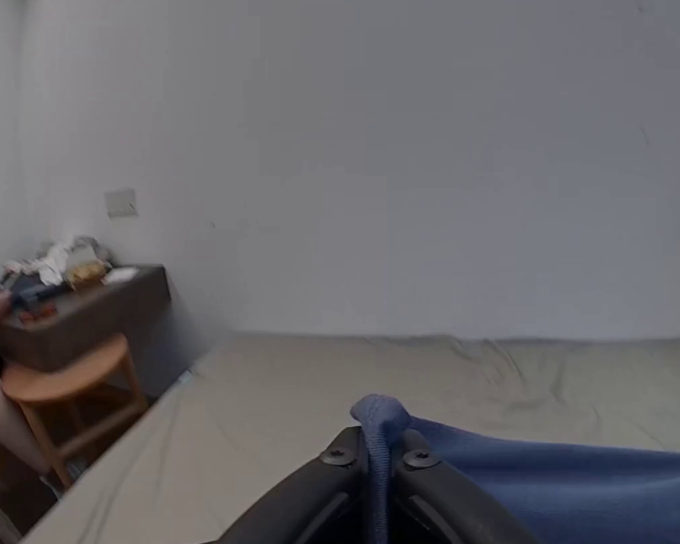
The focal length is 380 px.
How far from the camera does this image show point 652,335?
95.3 cm

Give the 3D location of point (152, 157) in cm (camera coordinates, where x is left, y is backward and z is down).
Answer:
(68.1, -123.3, -40.1)

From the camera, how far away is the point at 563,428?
0.698 metres

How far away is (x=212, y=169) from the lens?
3.879 ft

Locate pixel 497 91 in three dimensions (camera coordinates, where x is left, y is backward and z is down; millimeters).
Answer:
(-414, -893, -490)

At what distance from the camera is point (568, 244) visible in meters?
0.962

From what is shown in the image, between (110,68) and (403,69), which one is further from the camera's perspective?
(110,68)

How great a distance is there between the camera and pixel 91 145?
4.264 feet

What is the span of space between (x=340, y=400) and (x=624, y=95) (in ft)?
3.765

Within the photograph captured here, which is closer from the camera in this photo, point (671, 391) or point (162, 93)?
point (671, 391)

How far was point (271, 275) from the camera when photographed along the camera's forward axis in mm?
1242

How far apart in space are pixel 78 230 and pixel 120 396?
2.638ft

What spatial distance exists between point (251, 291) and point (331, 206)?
1.364 feet

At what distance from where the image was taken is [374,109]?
99.4 cm

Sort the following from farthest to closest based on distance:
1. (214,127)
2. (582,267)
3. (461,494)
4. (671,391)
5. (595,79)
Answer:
(214,127)
(582,267)
(595,79)
(671,391)
(461,494)

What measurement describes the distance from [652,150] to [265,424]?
1287mm

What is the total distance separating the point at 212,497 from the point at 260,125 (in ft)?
3.235

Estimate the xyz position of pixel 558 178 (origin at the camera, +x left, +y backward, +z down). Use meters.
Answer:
(-0.602, -0.918, -0.262)

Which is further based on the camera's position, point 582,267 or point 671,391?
point 582,267

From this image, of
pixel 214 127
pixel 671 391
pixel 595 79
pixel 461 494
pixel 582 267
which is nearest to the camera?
pixel 461 494

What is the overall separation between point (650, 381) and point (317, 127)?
118.3 centimetres

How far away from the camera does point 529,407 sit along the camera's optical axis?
789 millimetres

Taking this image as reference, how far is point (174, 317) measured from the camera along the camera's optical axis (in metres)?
1.429
